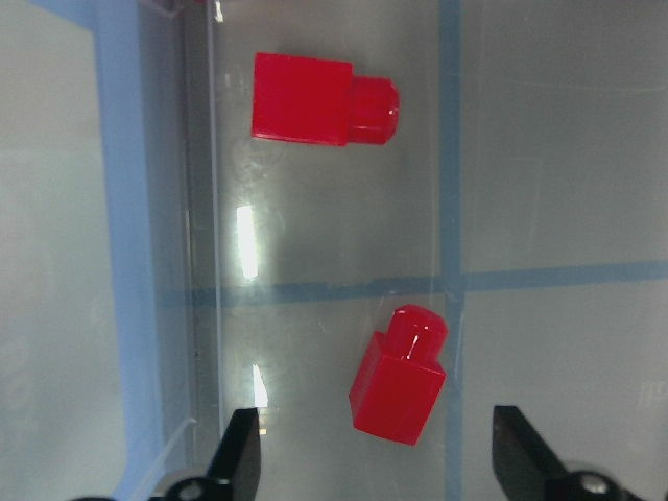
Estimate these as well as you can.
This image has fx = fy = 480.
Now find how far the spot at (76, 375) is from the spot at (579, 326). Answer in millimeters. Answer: about 255 millimetres
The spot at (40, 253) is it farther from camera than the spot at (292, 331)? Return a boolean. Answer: false
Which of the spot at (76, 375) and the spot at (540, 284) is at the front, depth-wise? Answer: the spot at (76, 375)
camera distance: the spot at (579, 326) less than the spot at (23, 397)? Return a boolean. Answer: false
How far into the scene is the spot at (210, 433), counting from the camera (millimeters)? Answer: about 277 millimetres
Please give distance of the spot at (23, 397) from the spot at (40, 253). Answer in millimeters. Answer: about 50 millimetres
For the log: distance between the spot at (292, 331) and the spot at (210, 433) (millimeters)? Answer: about 78 millimetres
